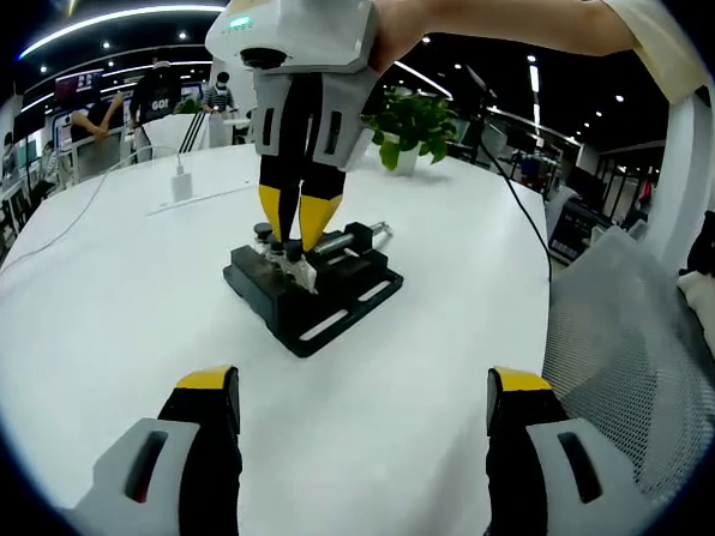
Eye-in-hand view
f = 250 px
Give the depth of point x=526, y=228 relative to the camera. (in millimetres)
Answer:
584 mm
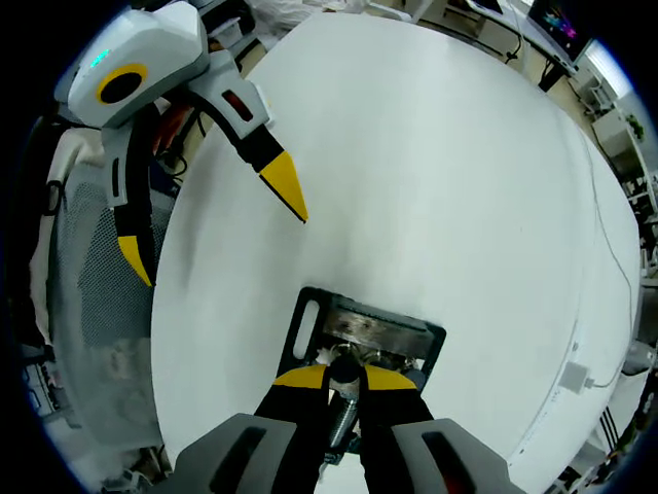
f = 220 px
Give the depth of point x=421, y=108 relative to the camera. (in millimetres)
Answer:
189 mm
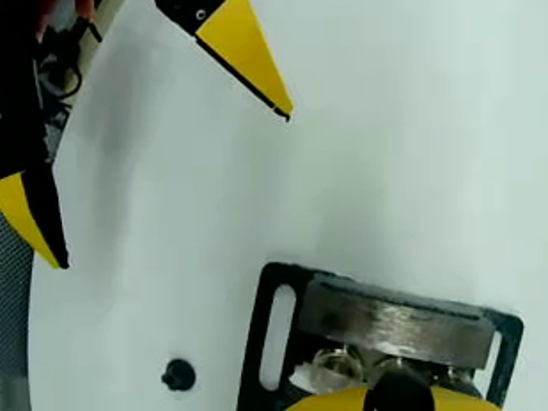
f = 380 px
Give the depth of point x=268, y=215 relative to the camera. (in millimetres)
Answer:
196 mm
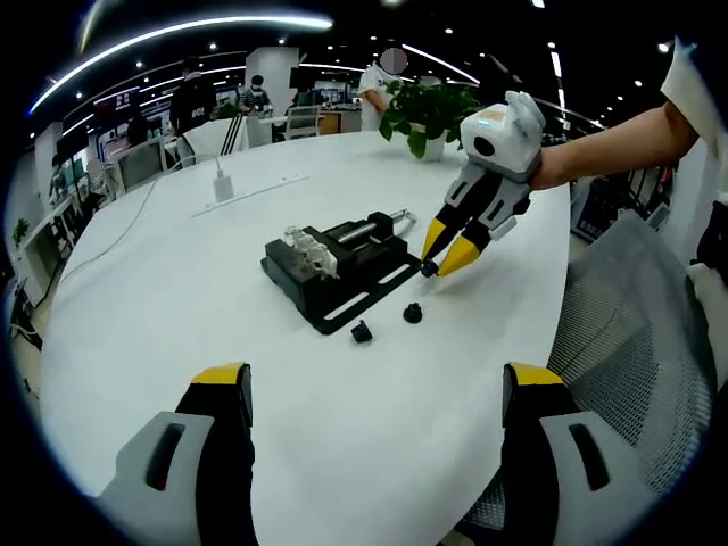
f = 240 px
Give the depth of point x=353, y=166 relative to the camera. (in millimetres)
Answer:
635 mm
